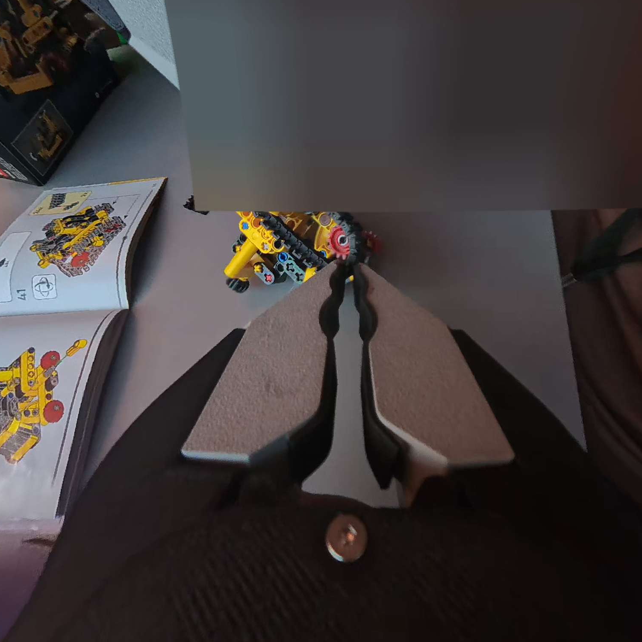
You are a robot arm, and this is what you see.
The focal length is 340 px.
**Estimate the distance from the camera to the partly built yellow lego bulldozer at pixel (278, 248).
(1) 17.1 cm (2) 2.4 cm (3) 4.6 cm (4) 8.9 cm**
(1)

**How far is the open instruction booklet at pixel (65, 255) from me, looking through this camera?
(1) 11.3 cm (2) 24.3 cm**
(2)

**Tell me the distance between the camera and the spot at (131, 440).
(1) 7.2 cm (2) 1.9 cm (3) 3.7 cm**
(1)

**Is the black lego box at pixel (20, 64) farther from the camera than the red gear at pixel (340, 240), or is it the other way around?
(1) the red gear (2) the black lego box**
(2)

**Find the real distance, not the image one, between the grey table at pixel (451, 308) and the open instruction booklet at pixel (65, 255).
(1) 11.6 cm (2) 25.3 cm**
(2)

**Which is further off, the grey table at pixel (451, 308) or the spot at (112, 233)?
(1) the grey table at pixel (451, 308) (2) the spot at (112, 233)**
(2)

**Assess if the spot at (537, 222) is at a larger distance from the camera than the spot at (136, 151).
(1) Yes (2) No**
(2)

